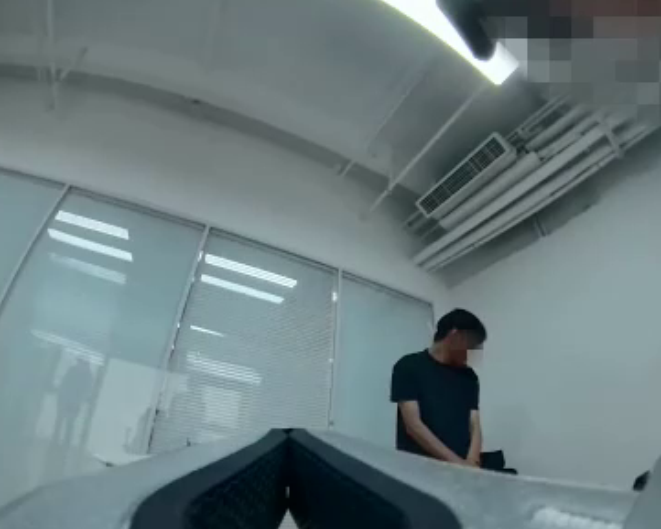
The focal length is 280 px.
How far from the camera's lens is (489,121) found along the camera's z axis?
233.0cm

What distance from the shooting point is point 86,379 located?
107.6 centimetres

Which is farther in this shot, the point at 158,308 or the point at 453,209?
the point at 453,209

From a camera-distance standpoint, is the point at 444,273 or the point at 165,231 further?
the point at 444,273

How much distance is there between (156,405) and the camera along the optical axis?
3.958 ft

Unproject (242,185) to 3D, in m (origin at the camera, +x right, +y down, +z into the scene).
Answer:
(-0.741, -0.690, 2.276)

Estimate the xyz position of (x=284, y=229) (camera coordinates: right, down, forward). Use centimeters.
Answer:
(-37.4, -29.2, 225.9)

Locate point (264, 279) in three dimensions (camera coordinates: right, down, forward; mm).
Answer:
(-475, 102, 1952)

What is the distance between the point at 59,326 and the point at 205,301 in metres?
0.915

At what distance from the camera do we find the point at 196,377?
139.7 cm

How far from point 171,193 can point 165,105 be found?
118.8 cm

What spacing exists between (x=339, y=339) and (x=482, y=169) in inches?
68.30

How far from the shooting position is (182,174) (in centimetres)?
202.8

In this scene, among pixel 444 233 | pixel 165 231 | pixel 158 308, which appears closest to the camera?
pixel 158 308

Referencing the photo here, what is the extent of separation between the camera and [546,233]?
2313 mm

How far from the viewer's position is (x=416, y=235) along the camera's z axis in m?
3.199

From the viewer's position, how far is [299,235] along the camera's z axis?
7.591 ft

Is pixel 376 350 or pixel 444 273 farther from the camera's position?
pixel 444 273

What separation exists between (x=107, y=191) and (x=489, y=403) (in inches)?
138.92

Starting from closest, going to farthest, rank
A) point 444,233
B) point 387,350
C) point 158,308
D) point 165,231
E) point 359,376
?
1. point 158,308
2. point 165,231
3. point 359,376
4. point 387,350
5. point 444,233

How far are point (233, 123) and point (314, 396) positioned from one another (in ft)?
8.535

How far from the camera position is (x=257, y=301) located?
1.838 m

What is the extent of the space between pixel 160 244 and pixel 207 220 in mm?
392
